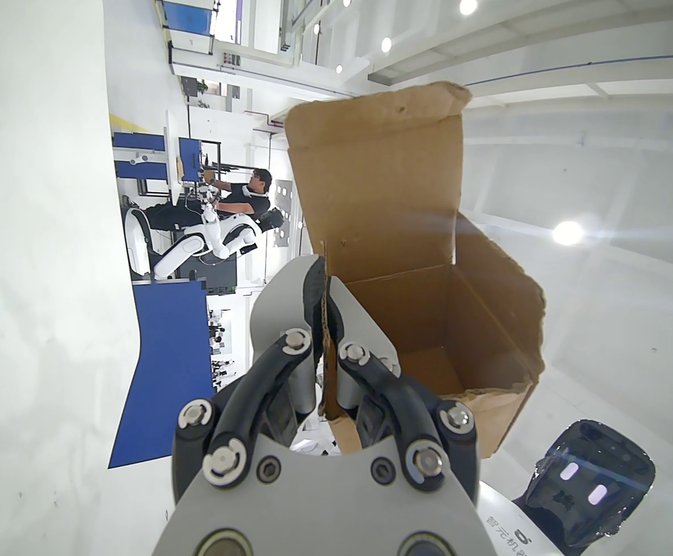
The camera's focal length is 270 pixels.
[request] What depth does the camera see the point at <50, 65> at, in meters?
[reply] 0.214
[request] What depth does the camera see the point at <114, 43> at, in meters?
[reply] 2.248
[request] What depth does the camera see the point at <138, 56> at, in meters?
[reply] 3.008
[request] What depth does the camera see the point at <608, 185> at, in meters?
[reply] 3.825
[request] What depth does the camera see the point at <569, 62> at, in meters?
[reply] 3.755
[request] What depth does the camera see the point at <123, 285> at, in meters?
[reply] 0.420
